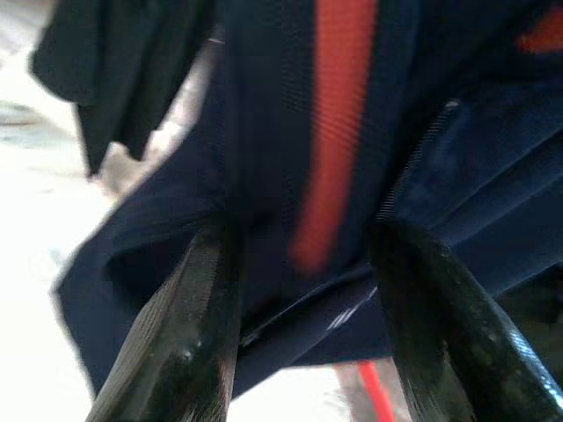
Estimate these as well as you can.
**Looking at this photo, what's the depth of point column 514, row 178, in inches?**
I'd say 3.5 in.

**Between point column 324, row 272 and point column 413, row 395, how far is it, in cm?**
About 3.5 cm.

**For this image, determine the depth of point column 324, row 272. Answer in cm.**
Point column 324, row 272 sits about 9.4 cm away.

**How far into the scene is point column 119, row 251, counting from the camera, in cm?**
The camera is 10.0 cm from point column 119, row 251.

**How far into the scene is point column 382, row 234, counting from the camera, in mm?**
About 82 mm.

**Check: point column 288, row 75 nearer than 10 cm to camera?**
yes

